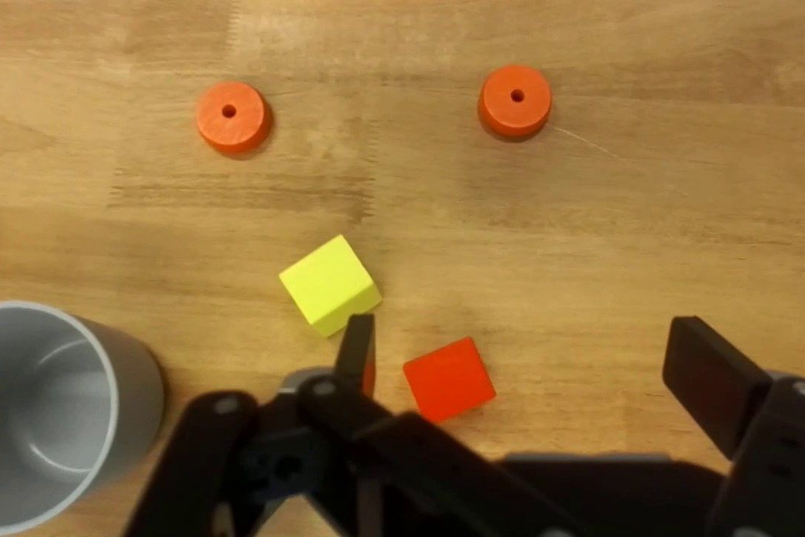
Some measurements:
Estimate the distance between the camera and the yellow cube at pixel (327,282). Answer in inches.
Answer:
9.7 in
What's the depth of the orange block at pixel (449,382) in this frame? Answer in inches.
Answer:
9.2 in
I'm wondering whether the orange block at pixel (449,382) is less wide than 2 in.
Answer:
yes
